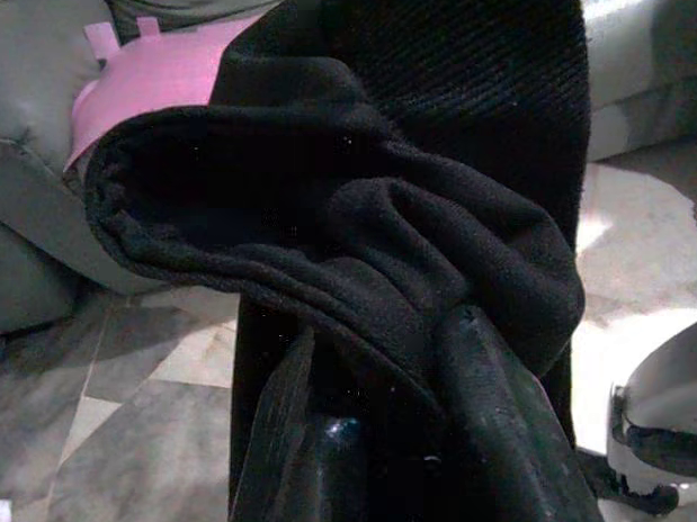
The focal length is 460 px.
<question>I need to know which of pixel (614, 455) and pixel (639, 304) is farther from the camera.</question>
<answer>pixel (639, 304)</answer>
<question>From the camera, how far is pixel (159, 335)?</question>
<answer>1006 mm</answer>
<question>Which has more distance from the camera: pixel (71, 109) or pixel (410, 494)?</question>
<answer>pixel (71, 109)</answer>
